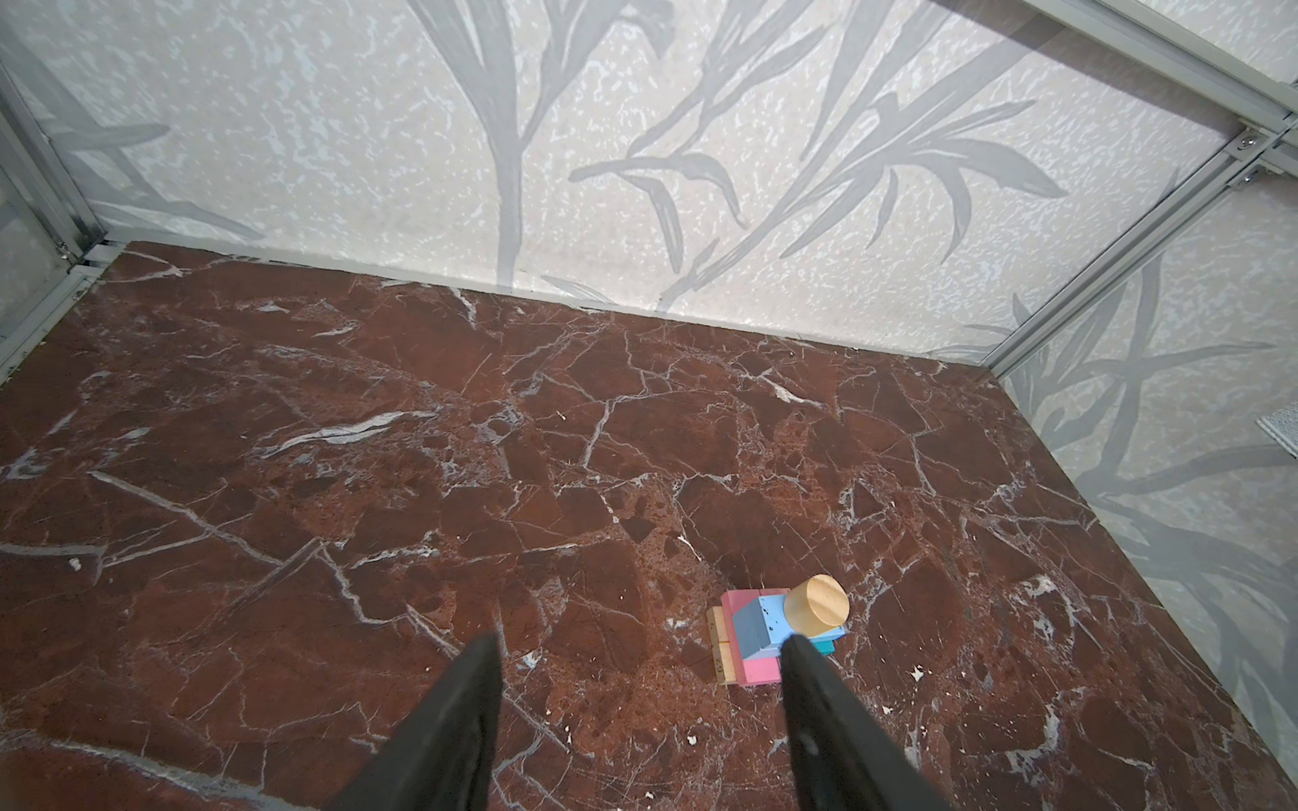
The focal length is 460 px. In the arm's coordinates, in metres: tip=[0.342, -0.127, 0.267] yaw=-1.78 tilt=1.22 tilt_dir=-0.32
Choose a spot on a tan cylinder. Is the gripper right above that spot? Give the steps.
Tan cylinder: pixel (818, 601)
Spot straight below the gripper: (515, 786)
Offset right in the image ≈ 0.163 m
Offset up in the image ≈ 0.082 m
Image right, in the arm's axes = (cos(yaw), sin(yaw)) = (cos(-1.78), sin(-1.78)) = (-0.208, -0.978)
Image up, in the arm's axes = (-sin(yaw), cos(yaw)) = (0.978, -0.208)
Move = offset right × image right + offset up × image up = 0.163 × (-0.208, -0.978) + 0.082 × (0.978, -0.208) = (0.046, -0.176) m
Goal = tip + move = (0.342, -0.127) + (0.046, -0.176) = (0.388, -0.303) m
Length of the move = √(0.046² + (-0.176)²) = 0.182 m
Lined up (within 0.02 m)? 0.182 ≥ 0.02, so no
